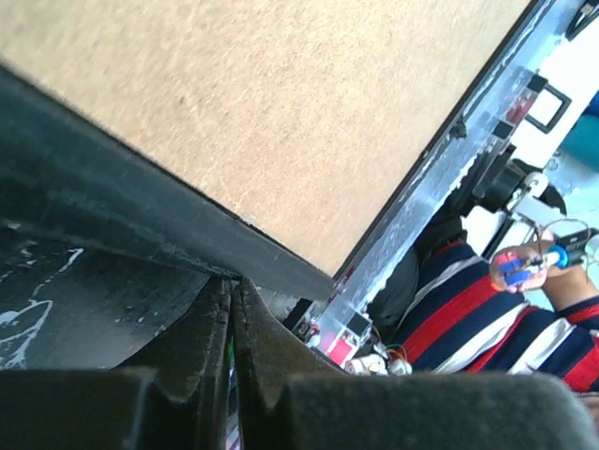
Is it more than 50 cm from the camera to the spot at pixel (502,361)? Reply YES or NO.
YES

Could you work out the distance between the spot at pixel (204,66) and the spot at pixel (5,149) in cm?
Around 4.2 cm.

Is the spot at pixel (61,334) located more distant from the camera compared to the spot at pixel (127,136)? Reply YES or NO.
YES

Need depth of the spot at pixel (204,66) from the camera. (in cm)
9.6 cm.

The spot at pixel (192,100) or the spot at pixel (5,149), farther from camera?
the spot at pixel (192,100)

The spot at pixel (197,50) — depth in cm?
Around 9.1 cm.

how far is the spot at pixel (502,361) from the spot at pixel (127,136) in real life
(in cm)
Around 119.1 cm, point to point.

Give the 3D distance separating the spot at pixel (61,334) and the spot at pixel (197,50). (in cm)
It comes to 7.0 cm.

